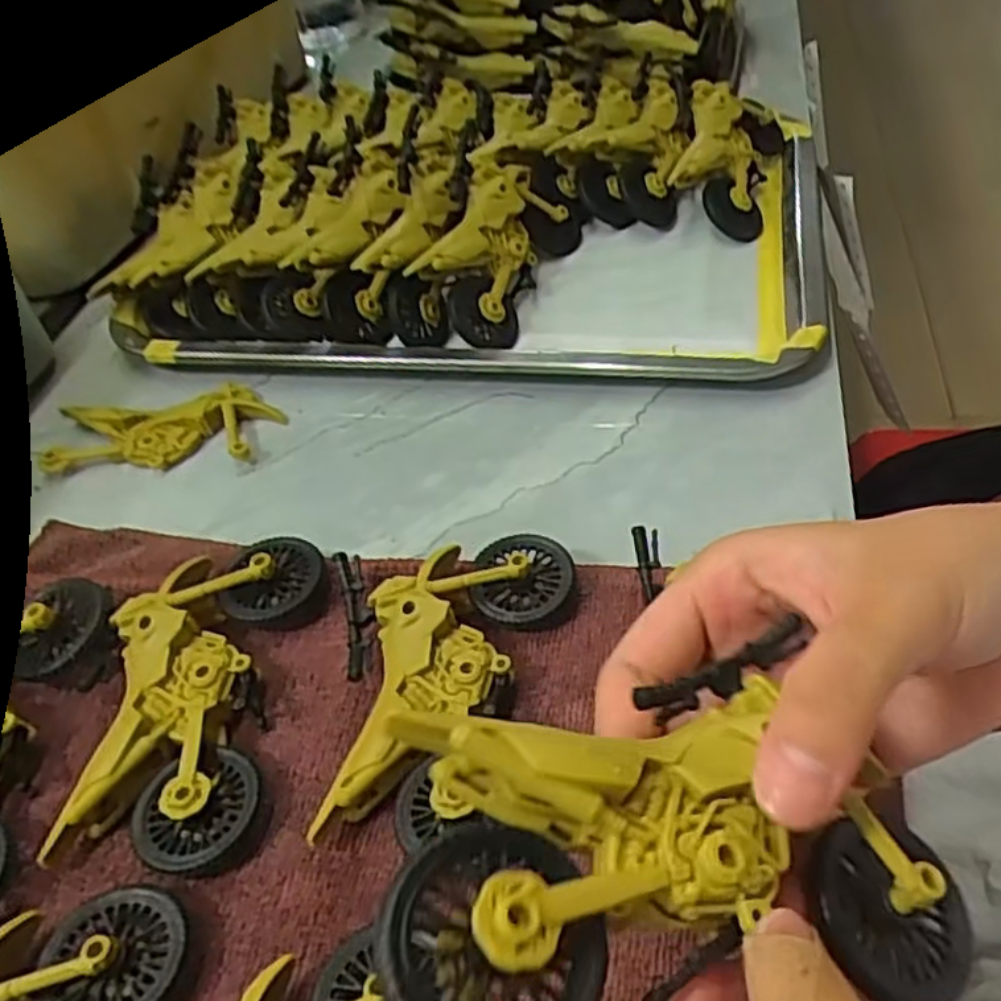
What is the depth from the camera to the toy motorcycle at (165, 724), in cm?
28.5
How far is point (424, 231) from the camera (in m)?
0.450
